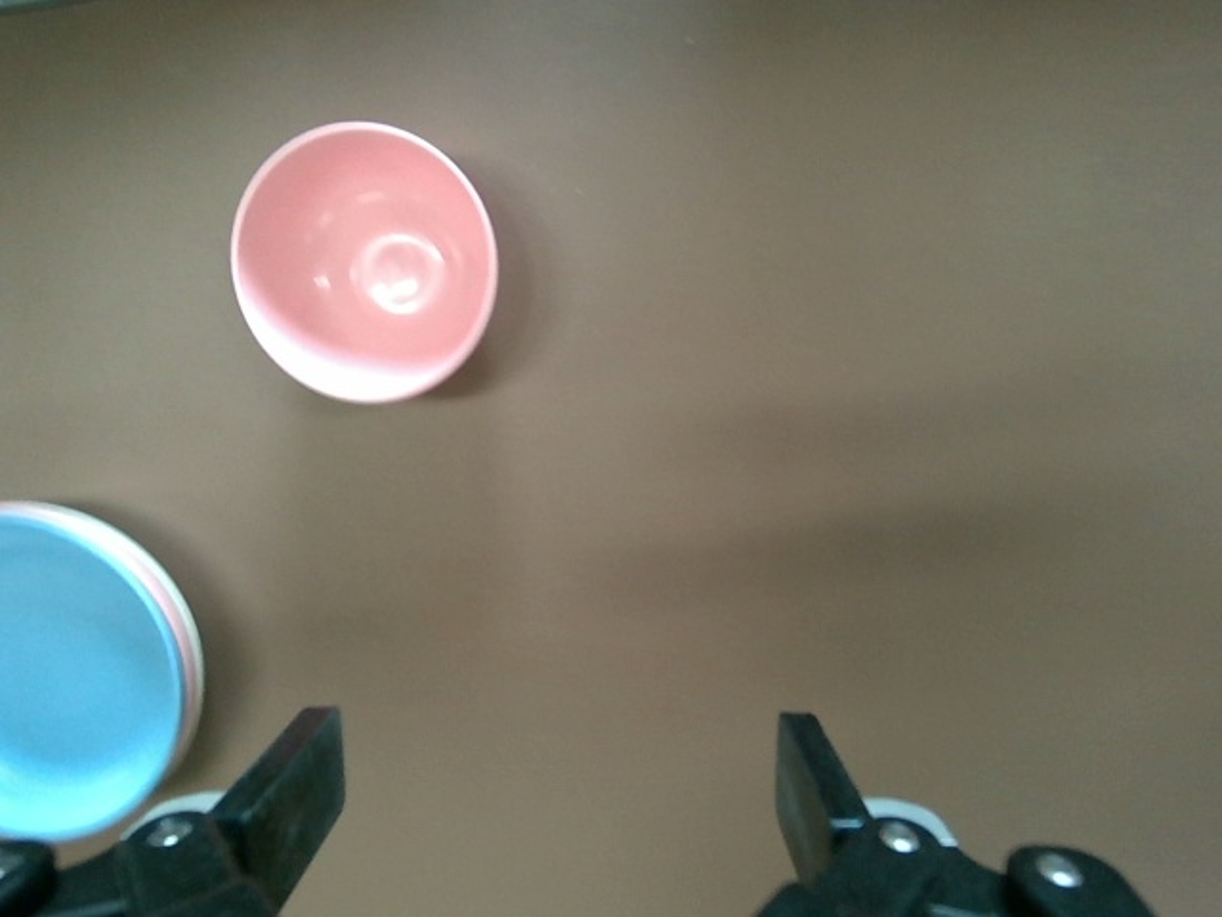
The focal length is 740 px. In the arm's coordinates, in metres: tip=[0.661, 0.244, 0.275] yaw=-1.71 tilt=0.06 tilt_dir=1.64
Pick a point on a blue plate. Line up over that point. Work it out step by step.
Blue plate: at (67, 669)
Spot straight below the gripper: (620, 503)
Offset right in the picture ≈ -0.345 m
Offset up in the picture ≈ -0.101 m
Picture right, in the arm's axes = (cos(yaw), sin(yaw)) = (cos(-1.71), sin(-1.71)) = (-0.139, -0.990)
Picture up, in the arm's axes = (-sin(yaw), cos(yaw)) = (0.990, -0.139)
Move = offset right · picture right + offset up · picture up = -0.345 · (-0.139, -0.990) + (-0.101) · (0.990, -0.139) = (-0.052, 0.356) m
Goal = tip + move = (0.661, 0.244) + (-0.052, 0.356) = (0.609, 0.600) m
Length of the move = √((-0.052)² + 0.356²) = 0.360 m
Lined up already (within 0.02 m)? 0.360 ≥ 0.02, so no
